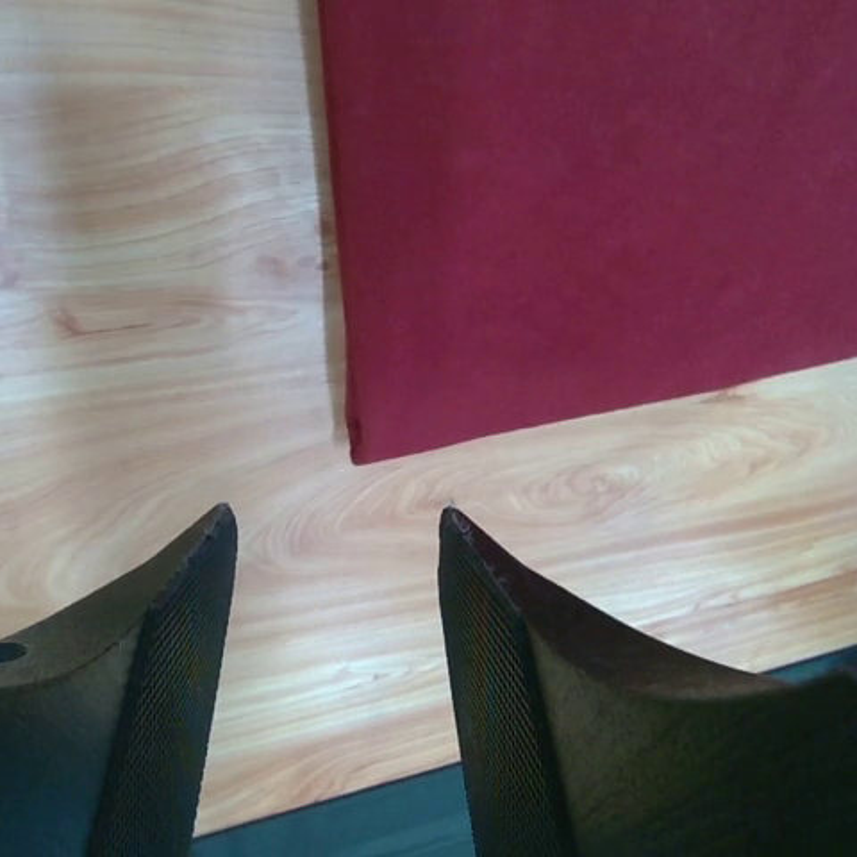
Question: how far to the red cloth seen at (607, 204) from the fingertips
Answer: 6.0 in

